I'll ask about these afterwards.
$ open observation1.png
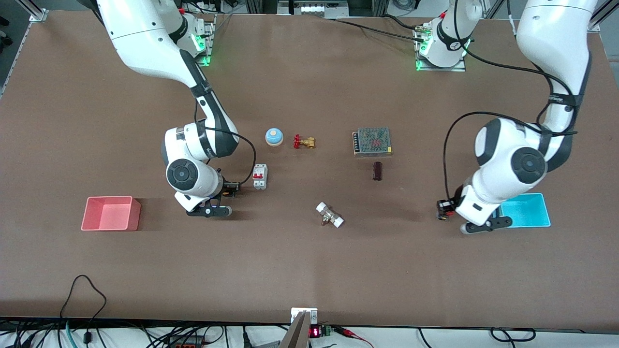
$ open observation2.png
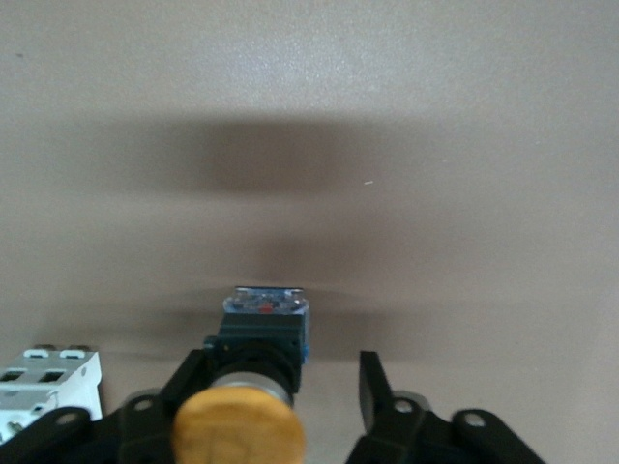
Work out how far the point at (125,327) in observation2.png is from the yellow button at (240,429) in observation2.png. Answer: 10.7 cm.
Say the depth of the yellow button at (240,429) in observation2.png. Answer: 10.3 cm.
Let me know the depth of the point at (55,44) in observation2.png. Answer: 14.4 cm.
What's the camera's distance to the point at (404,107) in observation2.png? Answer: 15.4 cm.
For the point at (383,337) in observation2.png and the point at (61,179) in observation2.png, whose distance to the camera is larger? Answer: The point at (383,337) in observation2.png.
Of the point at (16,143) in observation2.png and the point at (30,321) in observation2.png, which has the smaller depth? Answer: The point at (16,143) in observation2.png.
